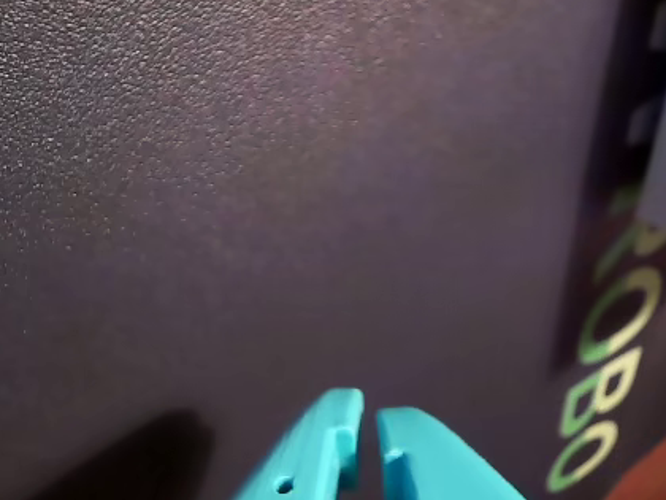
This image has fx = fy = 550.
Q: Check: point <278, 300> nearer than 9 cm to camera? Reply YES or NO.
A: NO
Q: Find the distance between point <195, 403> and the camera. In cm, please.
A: 12.6 cm
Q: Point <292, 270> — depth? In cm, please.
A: 12.7 cm
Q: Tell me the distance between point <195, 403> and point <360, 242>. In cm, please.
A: 5.5 cm
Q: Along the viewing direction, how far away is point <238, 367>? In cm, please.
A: 12.9 cm
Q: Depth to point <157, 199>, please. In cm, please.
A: 10.5 cm
